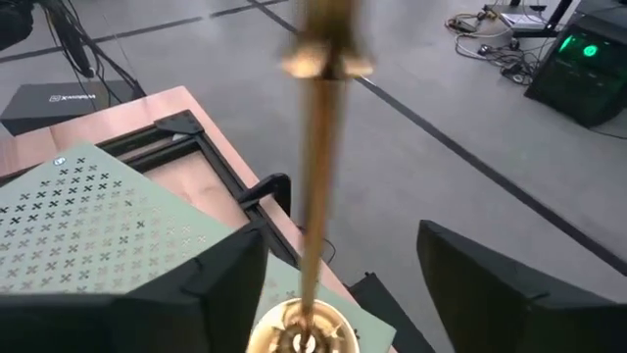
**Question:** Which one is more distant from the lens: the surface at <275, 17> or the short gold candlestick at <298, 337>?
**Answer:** the surface at <275, 17>

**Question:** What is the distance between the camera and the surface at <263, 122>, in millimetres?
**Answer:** 1657 millimetres

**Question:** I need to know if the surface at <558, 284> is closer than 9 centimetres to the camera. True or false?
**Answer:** true

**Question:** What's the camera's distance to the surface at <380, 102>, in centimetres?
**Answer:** 186.4 centimetres

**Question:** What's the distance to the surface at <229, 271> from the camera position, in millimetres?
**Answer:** 70 millimetres

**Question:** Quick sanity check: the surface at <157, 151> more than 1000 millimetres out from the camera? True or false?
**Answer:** false

